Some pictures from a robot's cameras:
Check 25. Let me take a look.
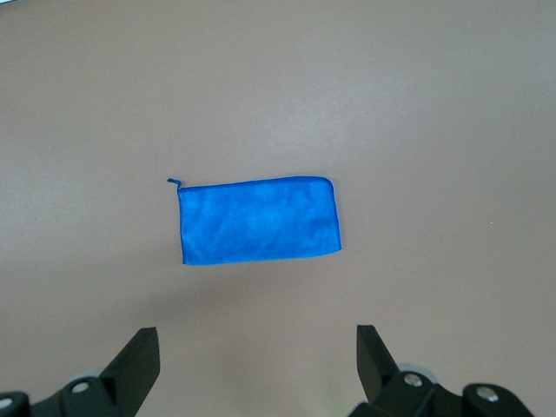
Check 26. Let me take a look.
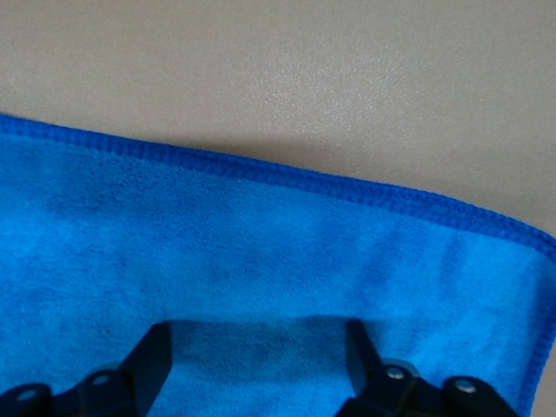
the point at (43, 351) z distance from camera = 14.2 centimetres
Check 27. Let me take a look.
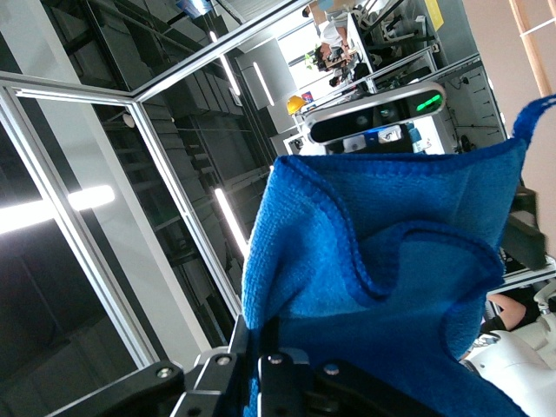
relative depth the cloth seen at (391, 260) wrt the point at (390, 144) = -11.5 centimetres
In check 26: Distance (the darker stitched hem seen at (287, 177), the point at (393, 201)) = 4.3 centimetres
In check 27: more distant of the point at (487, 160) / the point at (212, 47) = the point at (212, 47)
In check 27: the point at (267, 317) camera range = 13.7 centimetres
